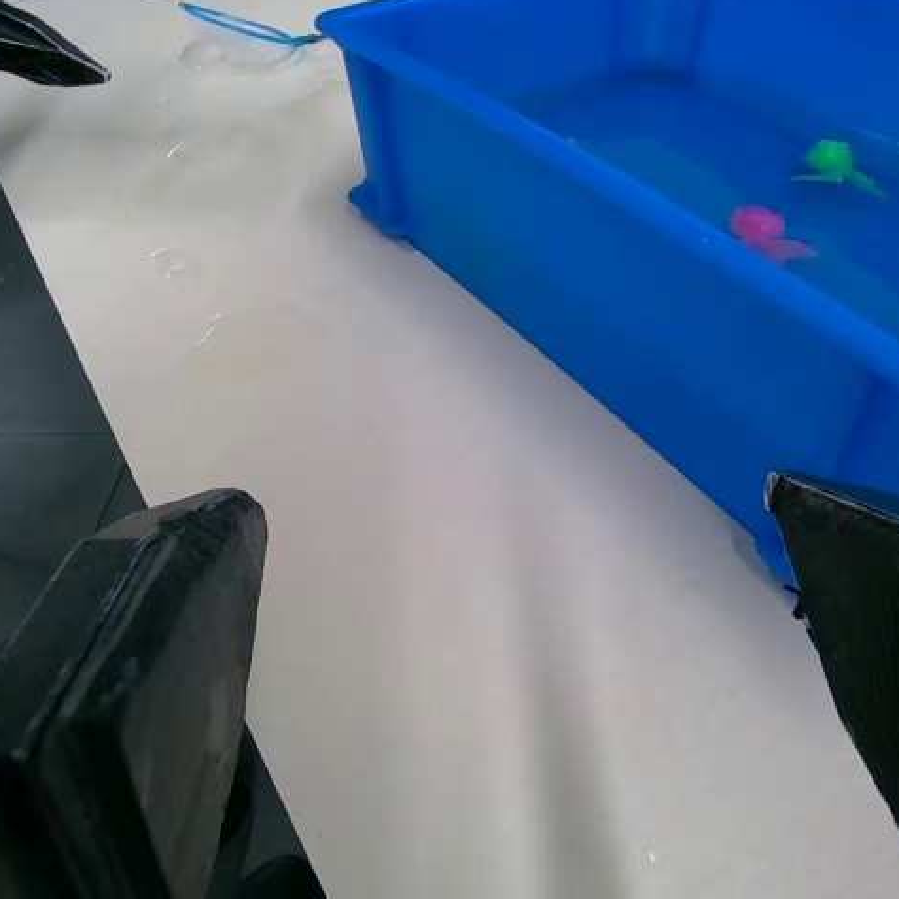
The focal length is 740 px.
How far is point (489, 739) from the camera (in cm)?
17.9
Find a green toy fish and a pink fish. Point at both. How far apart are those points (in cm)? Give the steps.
Green toy fish: pixel (828, 156), depth ≈ 31.0 cm
Pink fish: pixel (757, 226), depth ≈ 29.1 cm
Offset in the image plane ≈ 5.2 cm
Depth offset = 31.0 − 29.1 = 1.9 cm
Total distance = √(offset in the image plane² + depth offset²) = √(5.2² + 1.9²) = 5.5 cm
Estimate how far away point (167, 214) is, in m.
0.358
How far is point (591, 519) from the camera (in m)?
0.221
